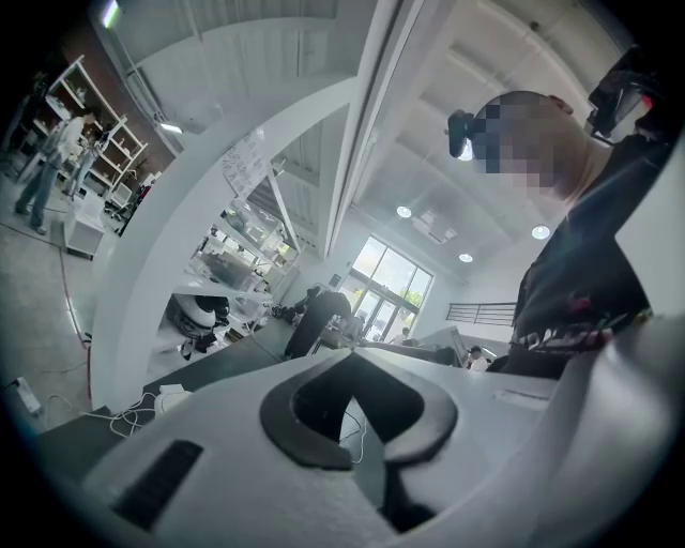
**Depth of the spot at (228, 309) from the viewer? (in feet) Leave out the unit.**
4

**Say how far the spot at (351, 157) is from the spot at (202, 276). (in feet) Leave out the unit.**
7

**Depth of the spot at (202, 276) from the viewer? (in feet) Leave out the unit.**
3

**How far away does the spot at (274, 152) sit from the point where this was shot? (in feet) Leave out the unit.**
2

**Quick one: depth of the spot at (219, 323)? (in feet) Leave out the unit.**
4

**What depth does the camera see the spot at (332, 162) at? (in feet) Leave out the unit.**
5

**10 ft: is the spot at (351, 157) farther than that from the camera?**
no

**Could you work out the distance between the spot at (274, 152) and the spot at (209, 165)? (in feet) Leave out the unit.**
1

